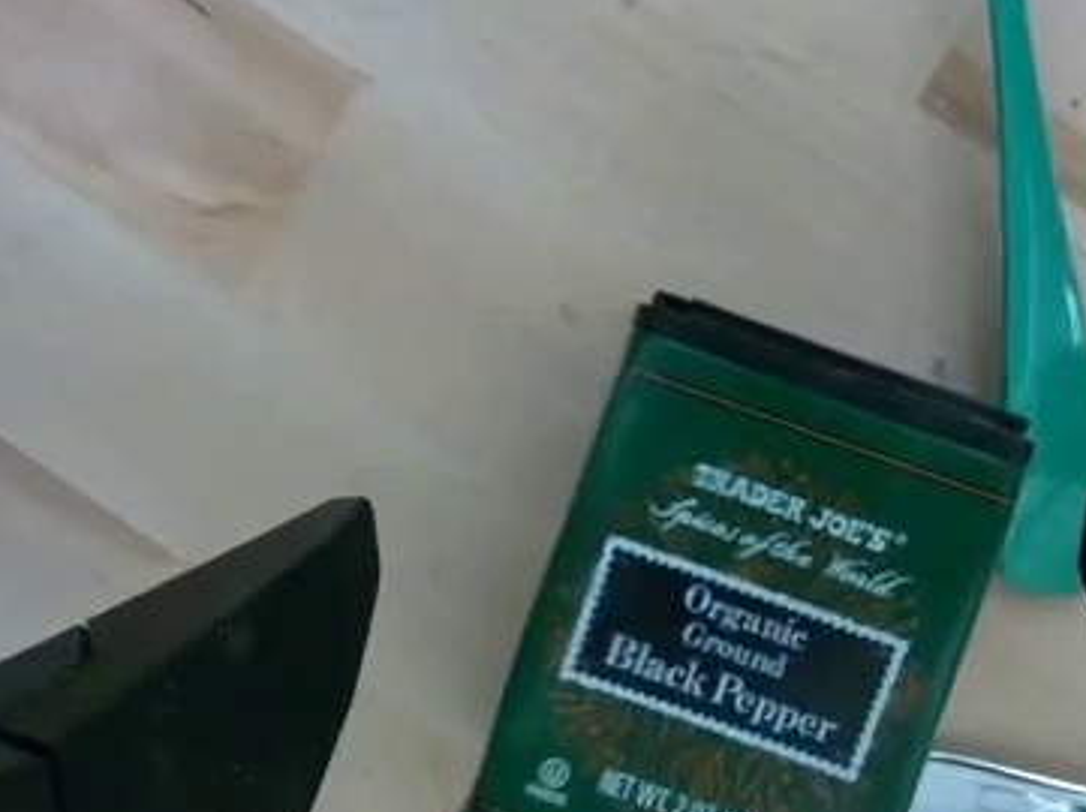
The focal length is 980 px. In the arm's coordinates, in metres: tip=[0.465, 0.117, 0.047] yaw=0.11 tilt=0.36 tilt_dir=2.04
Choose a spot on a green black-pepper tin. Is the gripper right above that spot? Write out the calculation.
Green black-pepper tin: at (741, 612)
Where the gripper would land: (763, 518)
Error right in the image ≈ -0.003 m
Error up in the image ≈ -0.014 m
Image right, in the arm's axes = (cos(yaw), sin(yaw)) = (cos(0.11), sin(0.11)) = (0.994, 0.110)
Image up, in the arm's axes = (-sin(yaw), cos(yaw)) = (-0.110, 0.994)
Move = error right × image right + error up × image up = -0.003 × (0.994, 0.110) + (-0.014) × (-0.110, 0.994) = (-0.001, -0.014) m
New position = tip + move = (0.465, 0.117) + (-0.001, -0.014) = (0.464, 0.103) m
Distance to move = √((-0.001)² + (-0.014)²) = 0.014 m
Lined up (within 0.02 m)? 0.014 < 0.02, so yes
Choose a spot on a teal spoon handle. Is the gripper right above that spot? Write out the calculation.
Teal spoon handle: at (1027, 299)
Where the gripper would land: (763, 518)
Error right in the image ≈ 0.041 m
Error up in the image ≈ 0.031 m
Image right, in the arm's axes = (cos(yaw), sin(yaw)) = (cos(0.11), sin(0.11)) = (0.994, 0.110)
Image up, in the arm's axes = (-sin(yaw), cos(yaw)) = (-0.110, 0.994)
Move = error right × image right + error up × image up = 0.041 × (0.994, 0.110) + 0.031 × (-0.110, 0.994) = (0.037, 0.035) m
New position = tip + move = (0.465, 0.117) + (0.037, 0.035) = (0.502, 0.152) m
Distance to move = √(0.037² + 0.035²) = 0.051 m
Lined up (within 0.02 m)? 0.051 ≥ 0.02, so no
